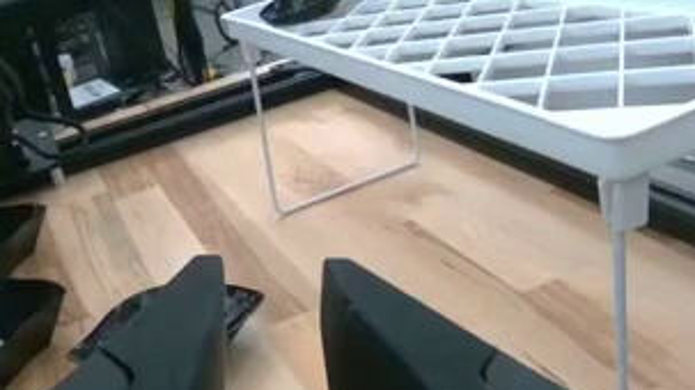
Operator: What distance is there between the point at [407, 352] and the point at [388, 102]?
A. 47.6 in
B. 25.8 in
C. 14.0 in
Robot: B. 25.8 in
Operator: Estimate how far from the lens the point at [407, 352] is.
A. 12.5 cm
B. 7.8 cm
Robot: B. 7.8 cm
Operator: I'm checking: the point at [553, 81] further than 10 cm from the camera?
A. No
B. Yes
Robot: B. Yes
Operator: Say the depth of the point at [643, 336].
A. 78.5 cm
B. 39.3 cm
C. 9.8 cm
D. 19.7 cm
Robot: B. 39.3 cm
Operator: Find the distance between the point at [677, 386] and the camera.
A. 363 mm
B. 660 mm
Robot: A. 363 mm
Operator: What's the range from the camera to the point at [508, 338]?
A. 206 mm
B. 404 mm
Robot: B. 404 mm
